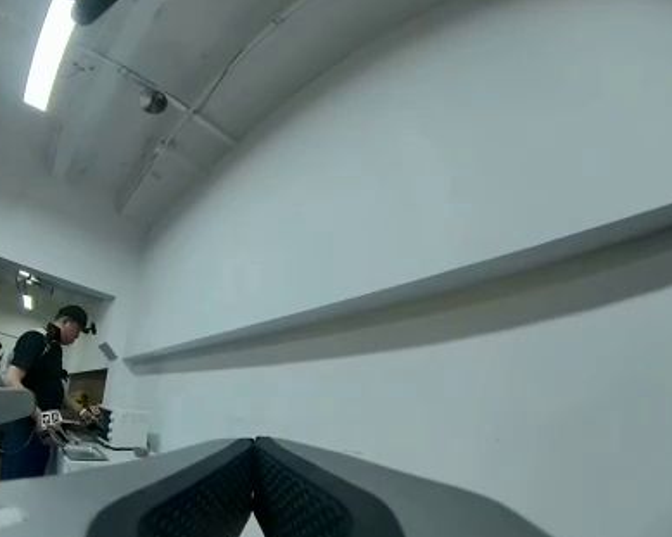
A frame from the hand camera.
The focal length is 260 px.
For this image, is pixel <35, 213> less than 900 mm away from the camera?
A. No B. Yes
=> A
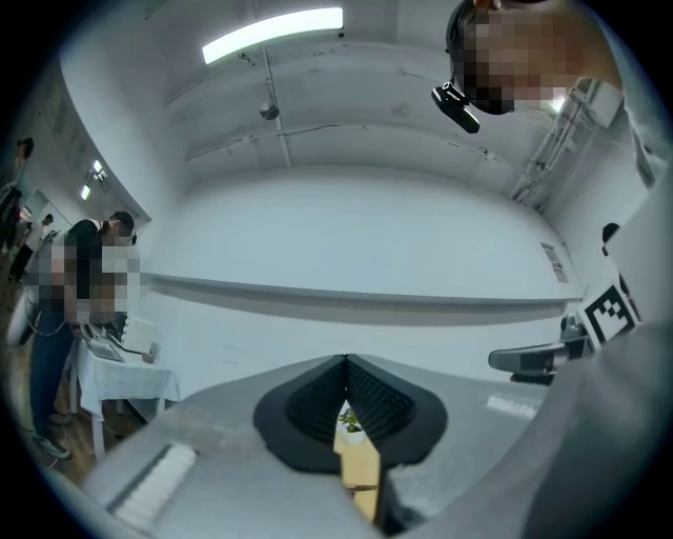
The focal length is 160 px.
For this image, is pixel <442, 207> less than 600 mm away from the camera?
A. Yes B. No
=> B
